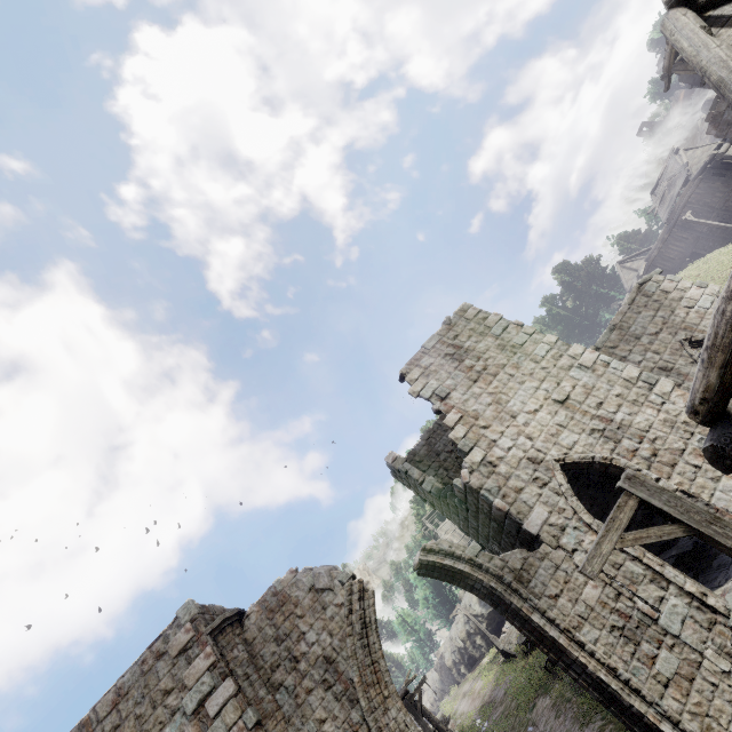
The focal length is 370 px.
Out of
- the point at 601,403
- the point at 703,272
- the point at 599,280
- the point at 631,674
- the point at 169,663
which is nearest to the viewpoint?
the point at 631,674

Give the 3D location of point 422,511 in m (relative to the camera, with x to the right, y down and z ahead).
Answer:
(9.44, 24.32, 61.03)

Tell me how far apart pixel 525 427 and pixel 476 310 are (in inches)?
200

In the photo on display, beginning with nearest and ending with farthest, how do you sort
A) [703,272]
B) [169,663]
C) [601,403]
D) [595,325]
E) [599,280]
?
[169,663]
[601,403]
[703,272]
[599,280]
[595,325]

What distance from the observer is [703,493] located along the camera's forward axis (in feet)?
28.6

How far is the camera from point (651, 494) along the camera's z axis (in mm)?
4766

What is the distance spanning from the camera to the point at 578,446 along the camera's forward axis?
10.1m

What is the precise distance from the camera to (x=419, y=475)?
14.6m

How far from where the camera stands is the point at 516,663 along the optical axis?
2470 cm

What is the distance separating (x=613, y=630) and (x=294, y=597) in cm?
728

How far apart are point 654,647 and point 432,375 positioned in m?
8.29

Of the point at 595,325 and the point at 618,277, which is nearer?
the point at 618,277

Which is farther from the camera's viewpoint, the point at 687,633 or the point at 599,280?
the point at 599,280

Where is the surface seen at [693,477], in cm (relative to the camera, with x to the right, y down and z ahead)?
(803, 273, 897)

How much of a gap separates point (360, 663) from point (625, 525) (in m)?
6.76

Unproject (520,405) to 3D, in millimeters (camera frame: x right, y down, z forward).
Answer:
(4744, 1208, 11203)

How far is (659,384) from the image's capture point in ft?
34.5

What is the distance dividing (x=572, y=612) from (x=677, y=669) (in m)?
1.86

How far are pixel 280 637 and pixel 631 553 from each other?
27.9 ft

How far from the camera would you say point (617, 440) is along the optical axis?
9914mm

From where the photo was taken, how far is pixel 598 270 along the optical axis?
60.4m

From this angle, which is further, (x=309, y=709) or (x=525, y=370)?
(x=525, y=370)

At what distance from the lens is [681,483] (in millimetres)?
8961
